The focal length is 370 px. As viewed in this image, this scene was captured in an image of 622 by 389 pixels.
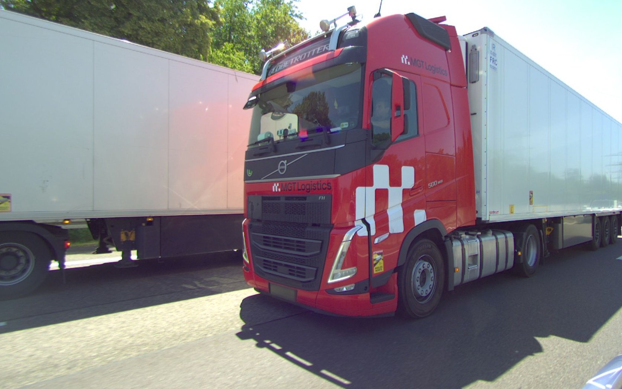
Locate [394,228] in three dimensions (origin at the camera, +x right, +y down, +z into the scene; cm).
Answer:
(98, 38, 429)

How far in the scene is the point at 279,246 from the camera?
559cm

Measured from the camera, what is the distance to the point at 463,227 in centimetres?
603

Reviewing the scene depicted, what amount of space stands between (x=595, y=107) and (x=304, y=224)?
374 inches

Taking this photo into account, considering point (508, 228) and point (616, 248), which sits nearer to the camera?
point (508, 228)

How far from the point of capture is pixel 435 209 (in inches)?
189

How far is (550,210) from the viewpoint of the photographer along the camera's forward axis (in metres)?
7.74

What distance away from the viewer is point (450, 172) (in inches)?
201

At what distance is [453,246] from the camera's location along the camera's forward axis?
17.5 feet

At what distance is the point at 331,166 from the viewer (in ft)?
15.3

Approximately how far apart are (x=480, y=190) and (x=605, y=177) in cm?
786

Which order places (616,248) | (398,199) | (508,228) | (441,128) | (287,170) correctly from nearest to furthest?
(398,199)
(441,128)
(287,170)
(508,228)
(616,248)

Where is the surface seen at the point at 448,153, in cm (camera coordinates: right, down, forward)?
(186, -54, 502)

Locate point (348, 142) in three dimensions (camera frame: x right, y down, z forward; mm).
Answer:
(448, -604, 4451)

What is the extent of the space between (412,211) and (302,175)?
5.05 ft

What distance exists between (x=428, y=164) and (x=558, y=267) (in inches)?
203

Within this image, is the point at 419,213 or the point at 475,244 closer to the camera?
the point at 419,213

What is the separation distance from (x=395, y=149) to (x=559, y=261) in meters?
6.62

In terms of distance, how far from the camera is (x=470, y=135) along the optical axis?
217 inches

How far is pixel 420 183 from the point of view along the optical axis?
15.1 ft

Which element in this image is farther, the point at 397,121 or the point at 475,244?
the point at 475,244

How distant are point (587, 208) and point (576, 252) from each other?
114 centimetres

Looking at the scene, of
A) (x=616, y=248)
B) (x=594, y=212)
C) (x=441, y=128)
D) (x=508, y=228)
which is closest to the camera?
(x=441, y=128)
